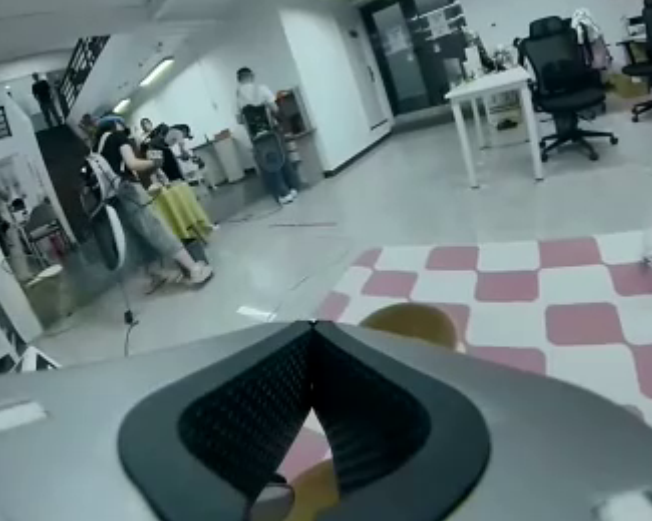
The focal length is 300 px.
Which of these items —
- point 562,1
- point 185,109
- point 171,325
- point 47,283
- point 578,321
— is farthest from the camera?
point 185,109

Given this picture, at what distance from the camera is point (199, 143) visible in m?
4.827

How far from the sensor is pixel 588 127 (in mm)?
2286

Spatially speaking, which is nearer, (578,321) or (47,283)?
(578,321)

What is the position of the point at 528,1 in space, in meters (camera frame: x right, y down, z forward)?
(3.223, -3.718, 2.997)

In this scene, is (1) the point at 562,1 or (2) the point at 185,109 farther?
(2) the point at 185,109

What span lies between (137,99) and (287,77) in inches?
160.44

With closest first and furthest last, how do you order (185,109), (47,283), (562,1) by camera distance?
(47,283), (562,1), (185,109)

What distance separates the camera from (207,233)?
10.023 ft

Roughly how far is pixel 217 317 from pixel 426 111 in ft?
16.335

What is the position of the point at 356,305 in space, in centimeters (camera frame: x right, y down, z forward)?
(4.5, 6.9, 46.8)

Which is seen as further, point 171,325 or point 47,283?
point 47,283

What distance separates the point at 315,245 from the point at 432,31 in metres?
4.448

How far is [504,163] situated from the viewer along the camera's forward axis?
93.89 inches

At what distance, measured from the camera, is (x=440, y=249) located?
50.9 centimetres

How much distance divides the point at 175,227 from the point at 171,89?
12.325ft

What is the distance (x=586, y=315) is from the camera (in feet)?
0.954

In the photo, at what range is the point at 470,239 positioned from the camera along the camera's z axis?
5.486ft

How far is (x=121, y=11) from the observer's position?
2.211m

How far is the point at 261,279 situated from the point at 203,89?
381.3cm

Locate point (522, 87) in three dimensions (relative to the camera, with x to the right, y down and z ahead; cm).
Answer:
(132.0, -105.8, 156.1)

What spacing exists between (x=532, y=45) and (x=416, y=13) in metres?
3.090

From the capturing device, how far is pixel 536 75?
6.535ft
